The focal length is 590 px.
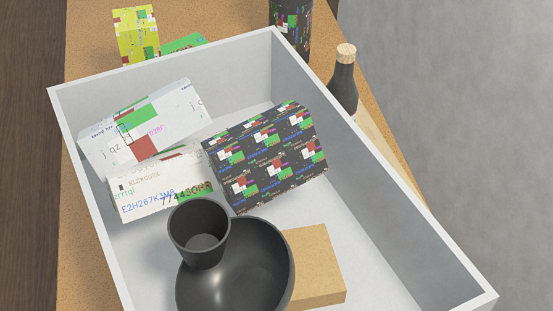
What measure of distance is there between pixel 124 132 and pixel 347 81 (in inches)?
13.93

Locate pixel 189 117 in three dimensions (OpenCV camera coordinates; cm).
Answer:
(-13.2, -5.7, 89.3)

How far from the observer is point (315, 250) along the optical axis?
34.90 inches

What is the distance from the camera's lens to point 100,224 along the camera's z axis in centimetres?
75.4

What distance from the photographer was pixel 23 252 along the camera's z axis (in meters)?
1.946

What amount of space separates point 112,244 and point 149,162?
157mm

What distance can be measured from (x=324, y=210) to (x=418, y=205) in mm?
231

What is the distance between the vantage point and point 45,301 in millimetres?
1827

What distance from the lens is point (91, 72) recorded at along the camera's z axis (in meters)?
1.221

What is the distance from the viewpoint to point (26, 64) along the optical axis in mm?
2606

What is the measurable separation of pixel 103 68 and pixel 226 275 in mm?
589

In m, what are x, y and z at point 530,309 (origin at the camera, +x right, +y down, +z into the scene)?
(0.552, 0.335, 1.282)

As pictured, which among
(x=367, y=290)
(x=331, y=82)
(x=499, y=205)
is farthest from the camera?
(x=499, y=205)

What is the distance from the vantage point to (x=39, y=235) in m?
1.993

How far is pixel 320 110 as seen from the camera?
962mm

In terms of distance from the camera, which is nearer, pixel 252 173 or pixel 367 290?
pixel 252 173

